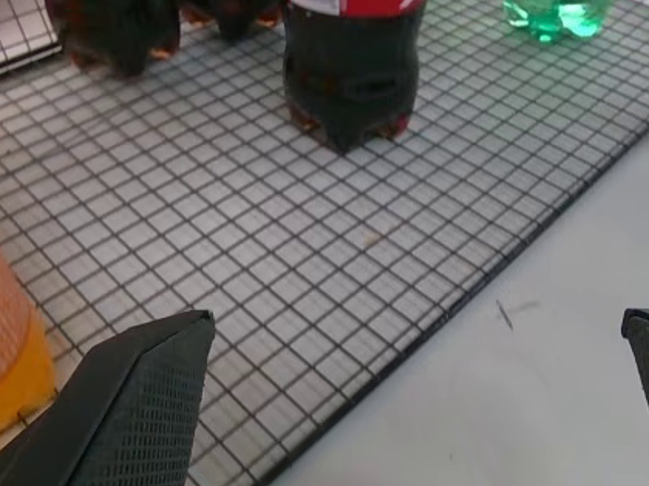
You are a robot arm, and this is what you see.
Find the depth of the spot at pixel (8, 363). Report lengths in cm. 16.9 centimeters, roughly.
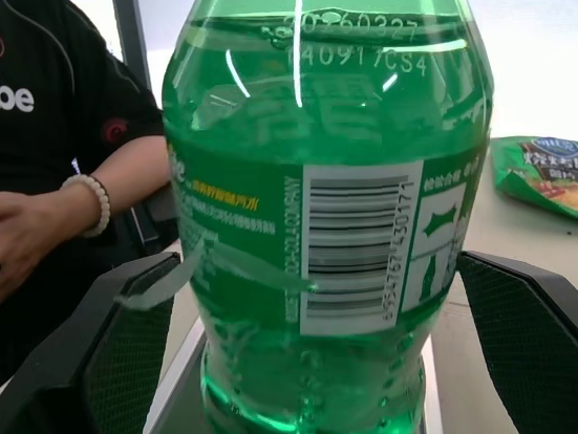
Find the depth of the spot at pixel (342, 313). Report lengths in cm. 7.5 centimeters, roughly.
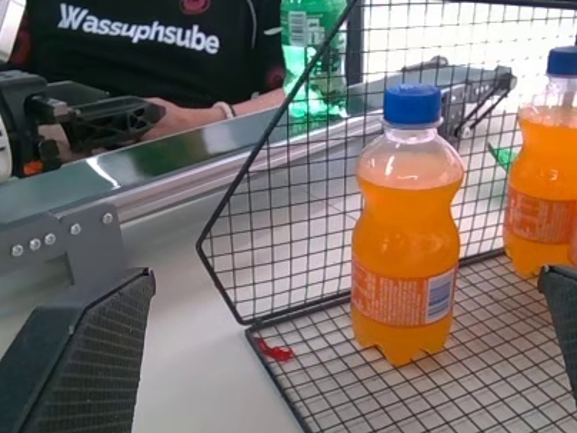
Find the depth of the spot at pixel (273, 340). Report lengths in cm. 36.4 centimeters, roughly.
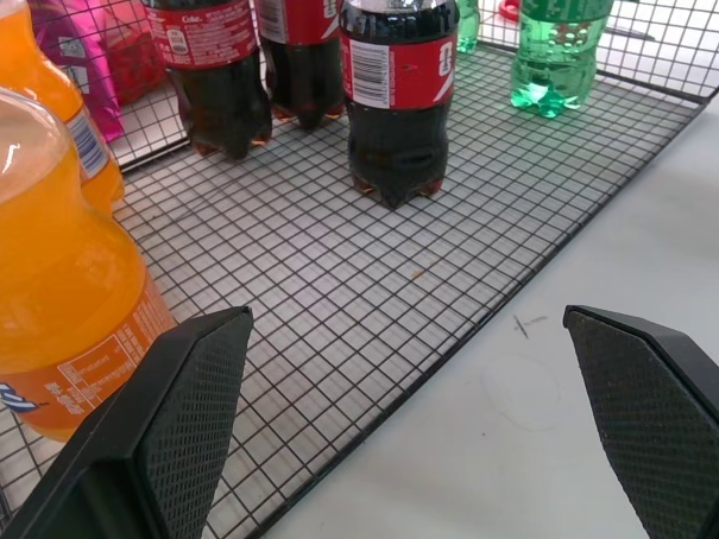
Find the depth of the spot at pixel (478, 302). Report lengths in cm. 23.1 centimeters, roughly.
